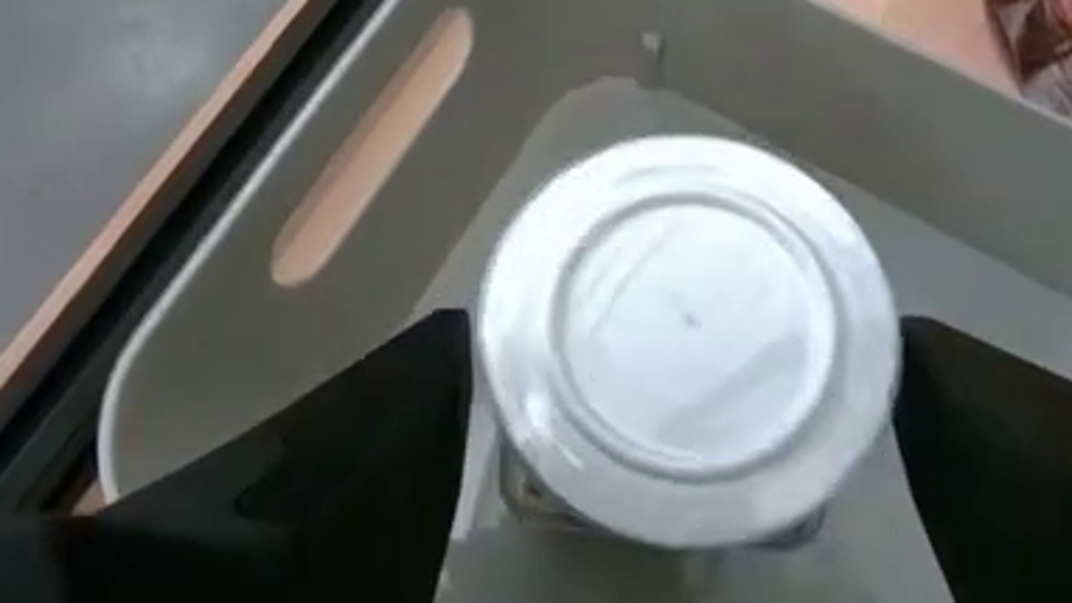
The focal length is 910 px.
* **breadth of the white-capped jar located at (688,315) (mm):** 45
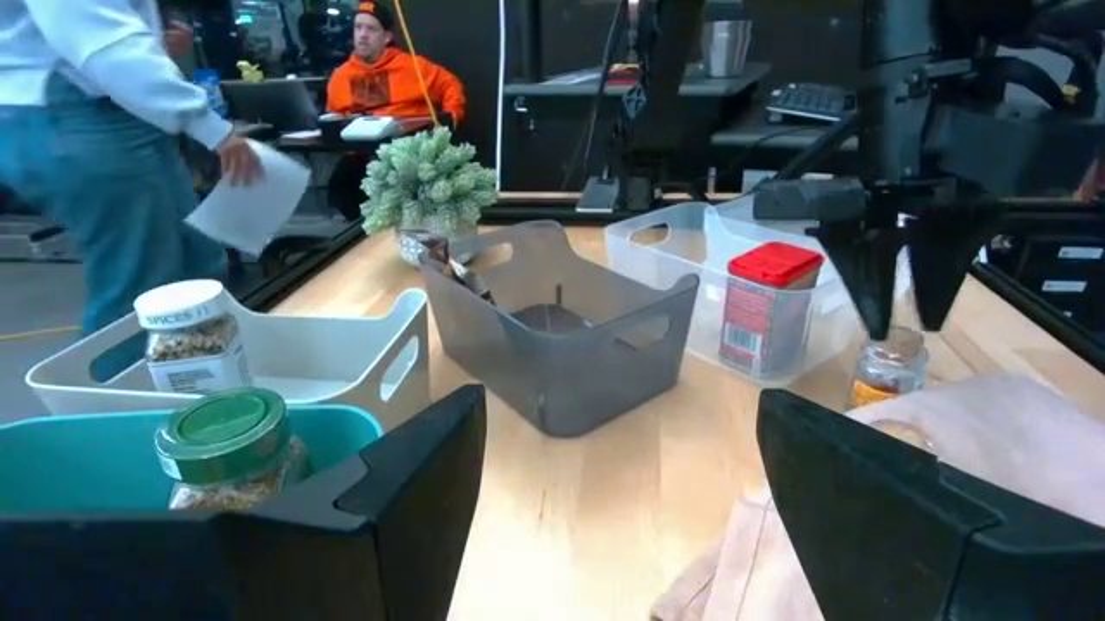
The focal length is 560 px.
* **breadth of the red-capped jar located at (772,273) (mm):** 57
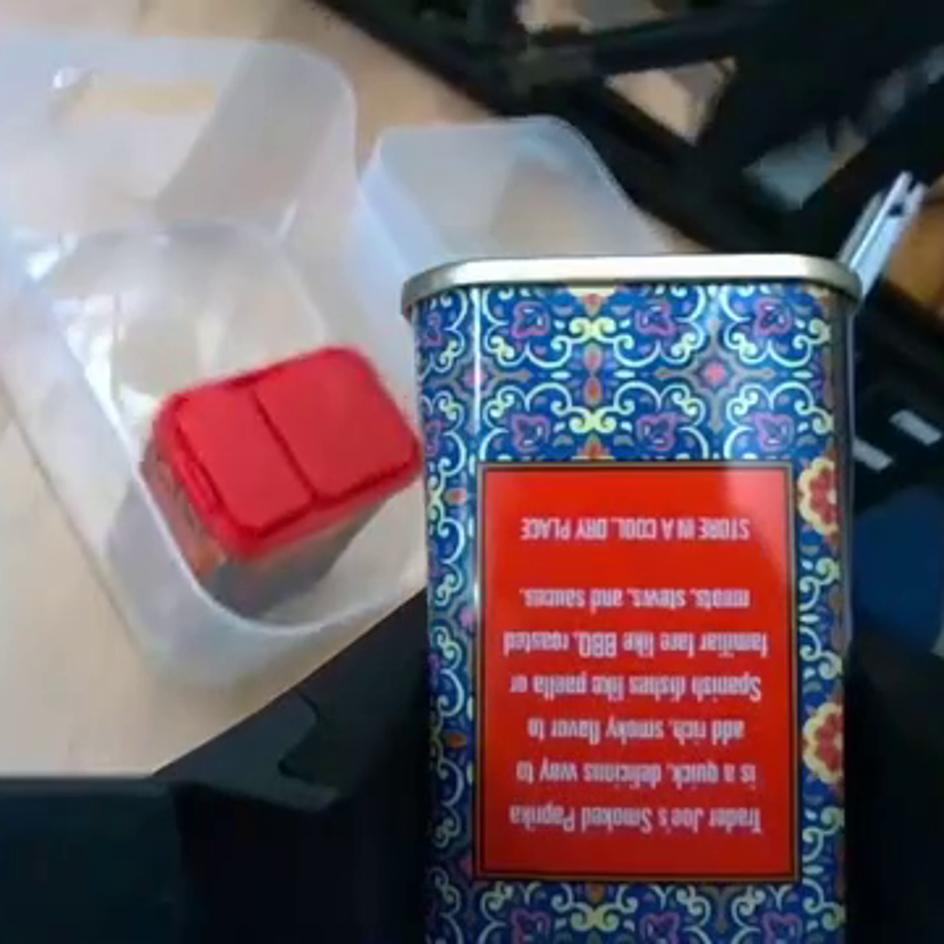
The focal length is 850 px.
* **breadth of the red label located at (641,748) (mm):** 29
